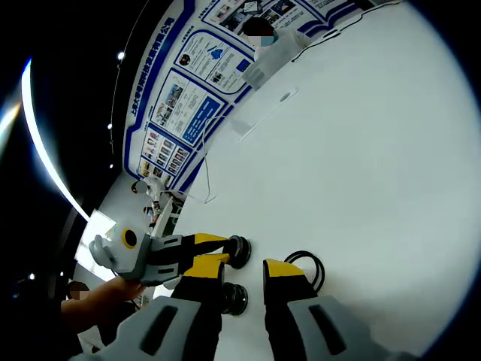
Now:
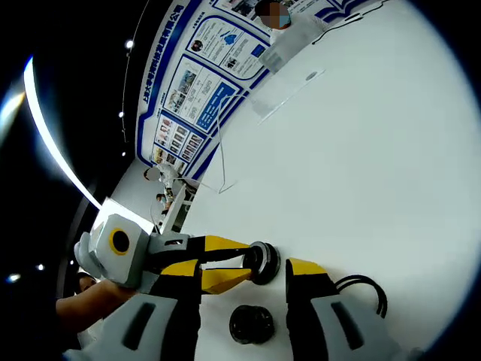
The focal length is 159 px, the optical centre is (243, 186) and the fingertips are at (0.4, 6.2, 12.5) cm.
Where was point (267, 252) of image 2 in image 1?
[240, 242]
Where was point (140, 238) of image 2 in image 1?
[144, 237]
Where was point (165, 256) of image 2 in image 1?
[165, 252]
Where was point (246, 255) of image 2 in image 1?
[225, 245]
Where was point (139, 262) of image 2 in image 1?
[143, 257]
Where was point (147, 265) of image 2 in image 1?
[149, 260]
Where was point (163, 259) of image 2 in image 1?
[163, 254]
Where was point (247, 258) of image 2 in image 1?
[226, 247]
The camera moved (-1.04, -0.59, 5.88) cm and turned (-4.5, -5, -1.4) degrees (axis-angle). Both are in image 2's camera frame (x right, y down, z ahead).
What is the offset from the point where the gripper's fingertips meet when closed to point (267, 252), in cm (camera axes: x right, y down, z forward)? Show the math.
Same point in image 1: (240, 242)
Lens distortion: small
Corrected for the turn = (240, 242) rotated by (4.5, 5, 1.4) degrees = (253, 228)
Shift in y = 228 − 252 = -24 px
Pixels from centre = 228 − 186 = 42 px
Depth = (focal length × move down − pixels from centre × move ahead) / shift = (159 × (-0.59) − 42 × 5.88) / (-24) = (-93.81 − 246.96) / (-24) = -340.77 / (-24) = 14.2 cm
Right of the camera ≈ 2.3 cm
Down from the camera ≈ 6.4 cm
From the fingertips = (right, down, depth) − fingertips = (2.3, 6.4, 14.2) − (0.4, 6.2, 12.5) = (1.9, 0.2, 1.7) cm
Between the fingers? no
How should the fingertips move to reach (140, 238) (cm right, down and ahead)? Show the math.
Same point in image 1: (144, 237)
Lens distortion: large, but it has little effect on this depth
Corrected for the turn = (144, 237) rotated by (4.5, 5, 1.4) degrees = (163, 219)
Shift in x = 163 − 140 = 23 px
Pixels from centre = 163 − 243 = -80 px
Depth = (focal length × move right − pixels from centre × move ahead) / shift = (159 × (-1.04) − (-80) × 5.88) / 23 = (-165.36 − (-470.4)) / 23 = 305.04 / 23 = 13.3 cm
Right of the camera ≈ -10.7 cm
Down from the camera ≈ 5.4 cm
From the fingertips = (right, down, depth) − fingertips = (-10.7, 5.4, 13.3) − (0.4, 6.2, 12.5) = (-11.1, -0.8, 0.8) cm
Between the fingers? no
